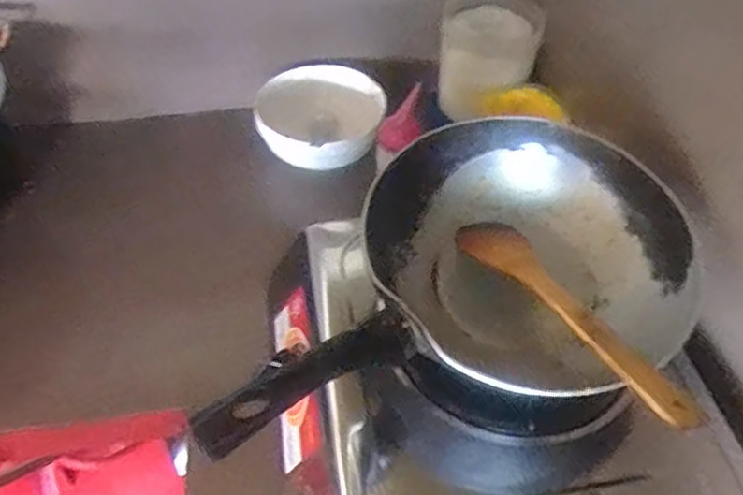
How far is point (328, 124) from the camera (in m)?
0.91
